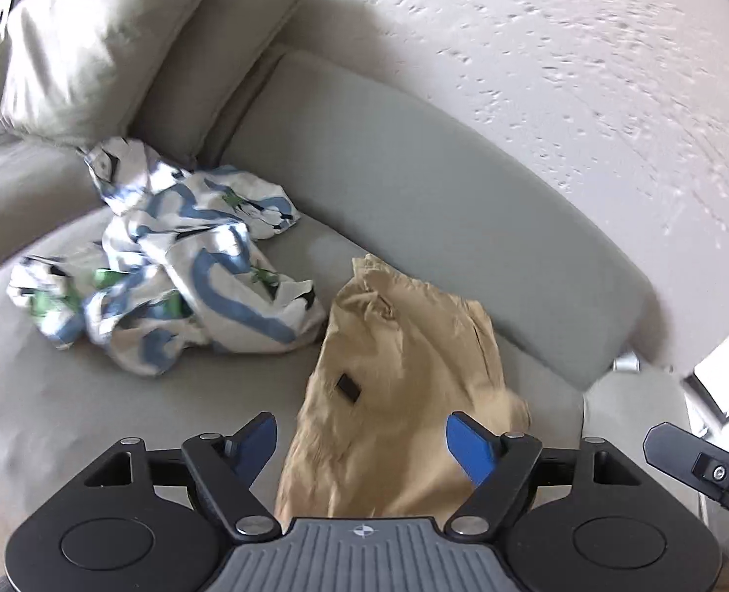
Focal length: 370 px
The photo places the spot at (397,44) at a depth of 60.3 centimeters.
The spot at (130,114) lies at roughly 49.2 centimeters from the camera.
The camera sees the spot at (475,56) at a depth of 56.6 centimeters.
